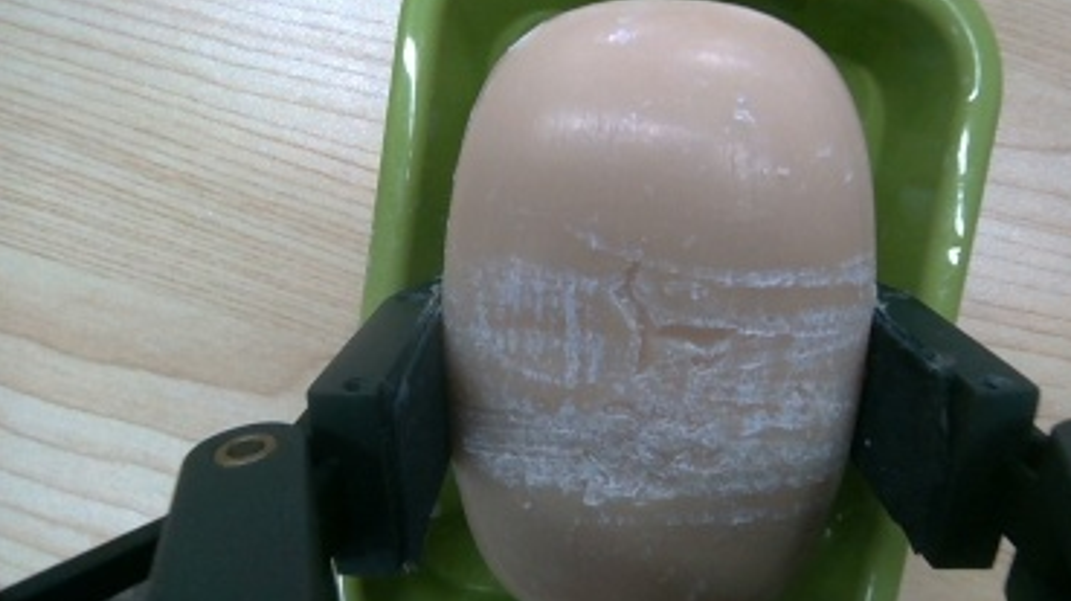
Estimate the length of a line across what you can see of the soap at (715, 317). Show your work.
Real size ≈ 5.4 cm
Endpoints: (445, 317), (869, 317)
Size in the image = 869 - 445 = 424 px
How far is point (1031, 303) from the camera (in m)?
0.132
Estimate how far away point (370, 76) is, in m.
0.128
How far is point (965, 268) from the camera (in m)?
0.103
